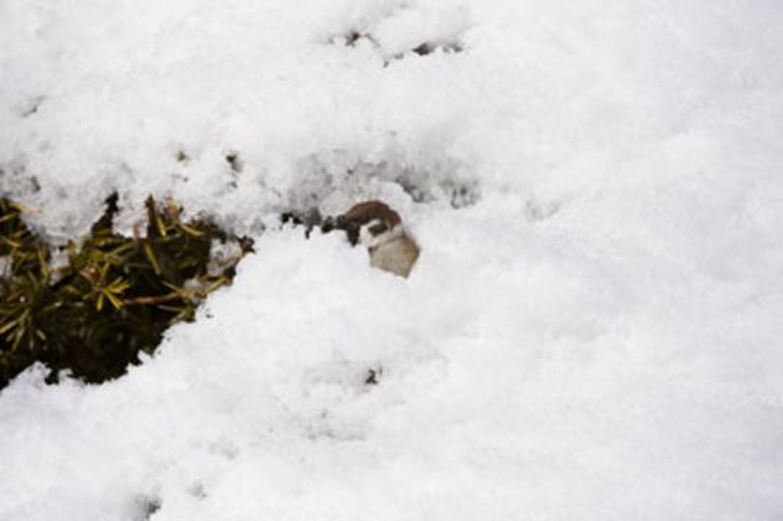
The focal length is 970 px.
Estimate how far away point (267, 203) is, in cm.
51.0
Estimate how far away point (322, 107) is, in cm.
51.3
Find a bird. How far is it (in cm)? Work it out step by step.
Pixel: (379, 236)
Opposite edges: (350, 209), (413, 267)
Apparent span = sqrt((413 - 350)^2 + (267 - 209)^2) = 86 px
True span ≈ 4.2 cm
Depth = focal length * true span / apparent span = 970 * 4.2 / 86 = 47.4 cm
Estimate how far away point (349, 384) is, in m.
0.454
